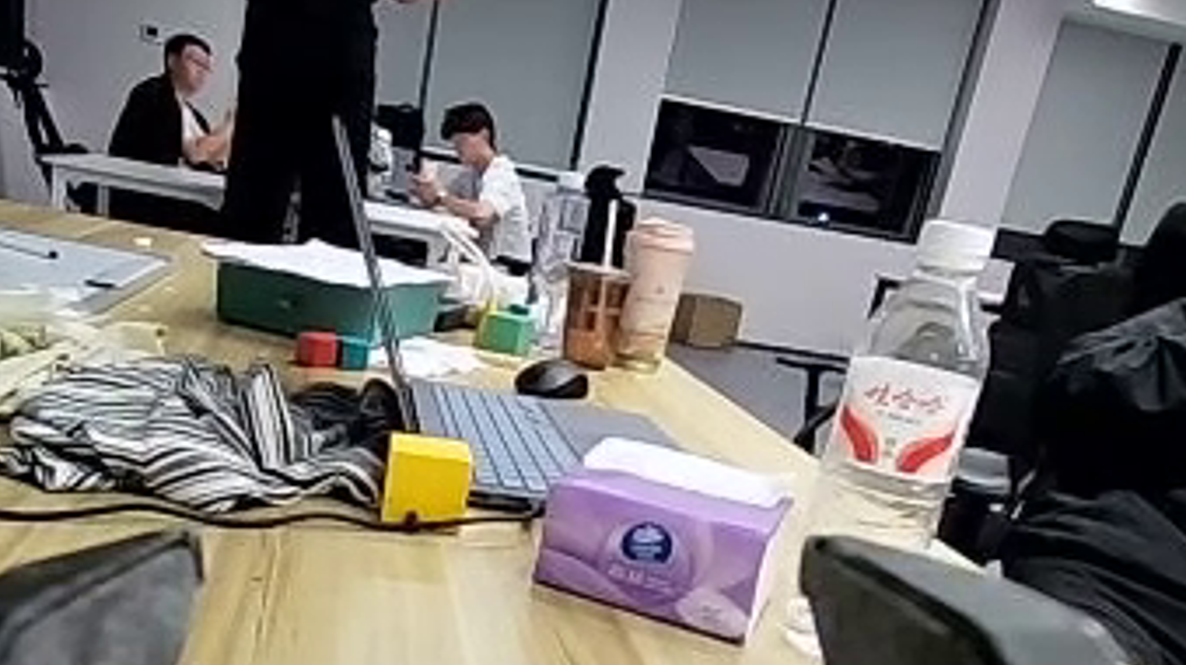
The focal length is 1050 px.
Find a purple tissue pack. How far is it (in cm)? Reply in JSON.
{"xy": [676, 547], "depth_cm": 55.8}
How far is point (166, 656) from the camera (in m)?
0.090
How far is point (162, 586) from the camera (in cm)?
8.9
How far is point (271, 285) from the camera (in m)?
1.066
